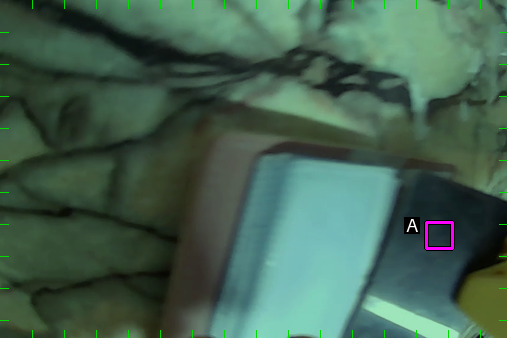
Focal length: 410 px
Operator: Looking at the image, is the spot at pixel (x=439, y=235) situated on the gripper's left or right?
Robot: right
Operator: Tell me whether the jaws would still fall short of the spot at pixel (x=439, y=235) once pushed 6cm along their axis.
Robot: no
